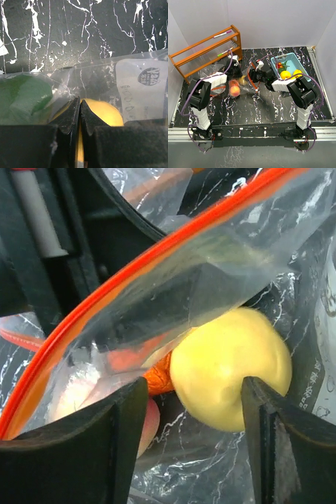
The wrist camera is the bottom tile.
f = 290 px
Lining my fingers up with the yellow fruit @ <228, 362> takes a sideways move of 1.8 centimeters right.
The z-distance from the camera to the yellow fruit @ <228, 362> is 15.4 centimeters.
